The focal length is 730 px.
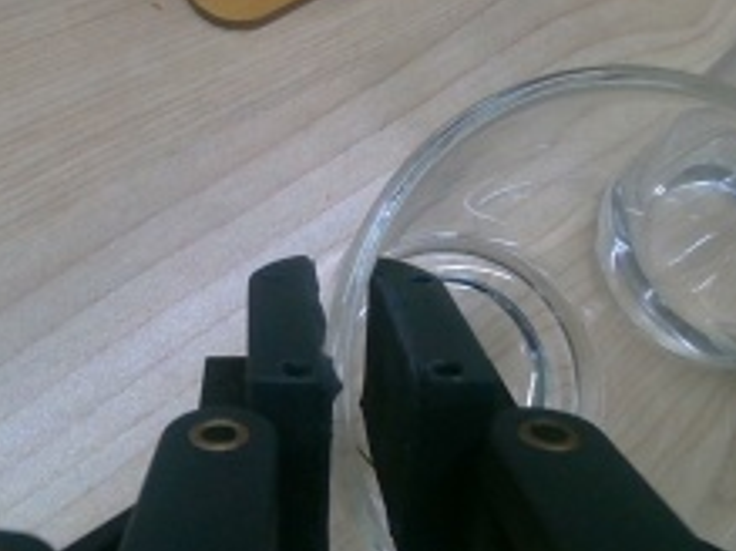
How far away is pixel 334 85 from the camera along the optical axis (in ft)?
0.637

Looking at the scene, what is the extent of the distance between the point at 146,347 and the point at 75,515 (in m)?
0.039

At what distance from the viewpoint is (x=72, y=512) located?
0.477ft

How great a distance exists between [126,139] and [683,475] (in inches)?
6.14

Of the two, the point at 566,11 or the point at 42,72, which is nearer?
the point at 42,72

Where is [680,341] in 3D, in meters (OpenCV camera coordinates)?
(0.074, 0.016, 0.188)

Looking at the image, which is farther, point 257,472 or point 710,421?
point 710,421

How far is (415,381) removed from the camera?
0.079m

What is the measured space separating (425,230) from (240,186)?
4.7 cm

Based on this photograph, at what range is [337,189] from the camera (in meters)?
0.185

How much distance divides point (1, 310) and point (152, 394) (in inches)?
1.54

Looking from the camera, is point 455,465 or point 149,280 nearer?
point 455,465

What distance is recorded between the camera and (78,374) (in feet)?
0.506

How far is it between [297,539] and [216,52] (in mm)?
143

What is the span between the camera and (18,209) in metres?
0.162

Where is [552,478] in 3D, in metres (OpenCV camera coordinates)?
(0.016, 0.018, 0.069)

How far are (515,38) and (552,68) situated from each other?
0.013 metres

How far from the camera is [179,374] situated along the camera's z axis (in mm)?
160

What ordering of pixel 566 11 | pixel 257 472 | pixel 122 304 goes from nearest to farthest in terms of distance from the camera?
pixel 257 472 < pixel 122 304 < pixel 566 11

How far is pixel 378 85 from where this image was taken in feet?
0.648

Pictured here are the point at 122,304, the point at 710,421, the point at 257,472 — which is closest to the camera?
the point at 257,472

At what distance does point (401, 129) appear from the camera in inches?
7.67

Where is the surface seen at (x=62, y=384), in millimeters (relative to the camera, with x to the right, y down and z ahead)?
(-67, 24, 153)
